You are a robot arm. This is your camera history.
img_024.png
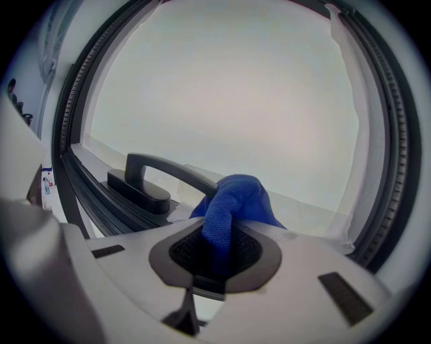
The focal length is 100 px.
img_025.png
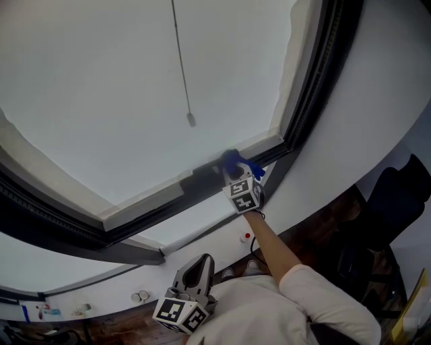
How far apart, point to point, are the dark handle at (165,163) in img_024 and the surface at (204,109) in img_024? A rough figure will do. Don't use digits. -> Eight centimetres.
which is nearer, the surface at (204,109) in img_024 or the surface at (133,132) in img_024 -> The surface at (204,109) in img_024.
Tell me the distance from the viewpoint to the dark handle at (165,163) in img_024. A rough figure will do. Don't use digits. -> Ten centimetres.
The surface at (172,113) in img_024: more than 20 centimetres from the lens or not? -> No.
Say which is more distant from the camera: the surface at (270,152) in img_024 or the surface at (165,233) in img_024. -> The surface at (270,152) in img_024.
